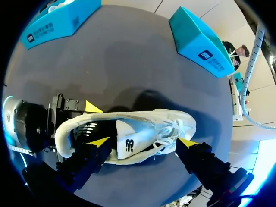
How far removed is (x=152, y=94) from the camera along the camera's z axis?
23.8 centimetres

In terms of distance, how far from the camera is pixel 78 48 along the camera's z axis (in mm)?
176

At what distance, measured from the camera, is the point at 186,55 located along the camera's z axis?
0.987ft

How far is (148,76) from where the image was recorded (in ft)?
0.787

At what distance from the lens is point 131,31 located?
24.3 cm

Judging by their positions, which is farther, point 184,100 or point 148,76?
point 184,100

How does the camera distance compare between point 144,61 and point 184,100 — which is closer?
point 144,61

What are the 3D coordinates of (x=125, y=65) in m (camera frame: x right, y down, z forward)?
(-0.048, -0.109, 0.221)

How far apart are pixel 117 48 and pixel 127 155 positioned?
0.263m

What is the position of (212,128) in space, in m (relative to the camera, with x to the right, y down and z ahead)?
(0.317, 0.105, 0.326)

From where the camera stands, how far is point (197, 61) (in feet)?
1.056

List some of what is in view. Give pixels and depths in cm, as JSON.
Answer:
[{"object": "shoe", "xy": [142, 129], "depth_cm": 12.1}]

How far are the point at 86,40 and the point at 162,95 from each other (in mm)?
300

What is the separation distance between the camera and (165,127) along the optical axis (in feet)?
0.443

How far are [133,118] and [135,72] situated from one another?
157 mm

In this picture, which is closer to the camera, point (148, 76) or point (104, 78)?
point (104, 78)

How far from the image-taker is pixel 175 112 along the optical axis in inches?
7.39

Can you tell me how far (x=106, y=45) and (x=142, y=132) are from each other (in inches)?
10.15
